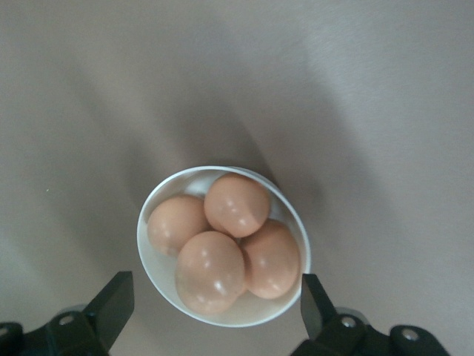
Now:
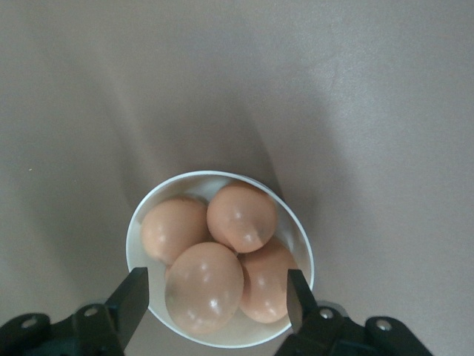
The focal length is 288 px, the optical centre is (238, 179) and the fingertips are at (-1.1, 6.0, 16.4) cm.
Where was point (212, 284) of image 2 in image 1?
[214, 269]
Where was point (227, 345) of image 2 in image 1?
[239, 323]
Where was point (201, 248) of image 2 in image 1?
[200, 238]
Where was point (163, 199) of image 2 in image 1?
[164, 198]
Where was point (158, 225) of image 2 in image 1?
[162, 222]
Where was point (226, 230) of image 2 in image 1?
[221, 218]
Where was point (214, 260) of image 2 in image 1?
[213, 247]
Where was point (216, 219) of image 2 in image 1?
[212, 210]
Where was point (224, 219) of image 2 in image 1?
[219, 208]
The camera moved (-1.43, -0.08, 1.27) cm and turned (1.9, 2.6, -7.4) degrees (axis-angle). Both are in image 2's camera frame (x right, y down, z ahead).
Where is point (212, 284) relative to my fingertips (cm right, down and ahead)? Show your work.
Same point in image 1: (214, 269)
Lens distortion: small
Without the rotation = (214, 269) rotated by (-1.9, -2.6, 7.4) degrees = (188, 275)
Shift in x = 188 - 212 = -24 px
Pixels from centre = 188 - 238 = -50 px
Depth = (focal length * move right - pixels from centre * move ahead) / shift = (288 * (-1.43) - (-50) * 1.27) / (-24) = (-411.84 - (-63.5)) / (-24) = -348.34 / (-24) = 14.5 cm
Right of the camera = (x - centre x) * depth / focal length = (212 - 238) * 14.5 / 288 = -1.3 cm
Down from the camera = (y - centre y) * depth / focal length = (284 - 179) * 14.5 / 288 = 5.3 cm
Offset = (right, down, depth) - fingertips = (-1.3, 5.3, 14.5) - (-1.1, 6.0, 16.4) = (-0.2, -0.7, -1.9) cm
Is that point where the fingertips would close? yes
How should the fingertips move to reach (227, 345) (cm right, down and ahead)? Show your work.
Same point in image 1: (239, 323)
Lens distortion: small
Without the rotation = (239, 323) rotated by (-1.9, -2.6, 7.4) degrees = (206, 334)
Shift in x = 206 - 227 = -21 px
Pixels from centre = 206 - 238 = -32 px
Depth = (focal length * move right - pixels from centre * move ahead) / shift = (288 * (-1.43) - (-32) * 1.27) / (-21) = (-411.84 - (-40.64)) / (-21) = -371.2 / (-21) = 17.7 cm
Right of the camera = (x - centre x) * depth / focal length = (227 - 238) * 17.7 / 288 = -0.7 cm
Down from the camera = (y - centre y) * depth / focal length = (345 - 179) * 17.7 / 288 = 10.2 cm
Offset = (right, down, depth) - fingertips = (-0.7, 10.2, 17.7) - (-1.1, 6.0, 16.4) = (0.4, 4.2, 1.3) cm
Is that point where the fingertips would close? no
